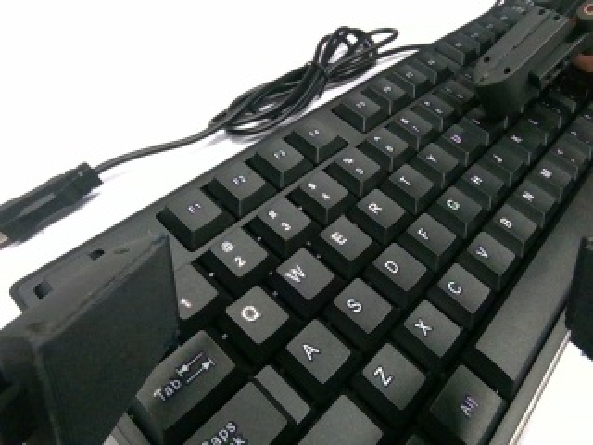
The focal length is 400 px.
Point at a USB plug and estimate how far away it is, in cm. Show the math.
Location: (34, 210)
Edge pixels: (20, 196), (38, 229)
Span in the image = sqrt((38 - 20)^2 + (229 - 196)^2) = 38 px
Physical span: about 1.3 cm
Distance = focal length * physical span / span in the image = 400 * 1.3 / 38 = 13.7 cm
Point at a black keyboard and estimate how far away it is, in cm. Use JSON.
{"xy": [377, 236], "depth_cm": 13.9}
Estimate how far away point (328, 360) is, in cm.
10.9
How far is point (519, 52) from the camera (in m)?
0.163
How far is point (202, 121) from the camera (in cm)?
18.9
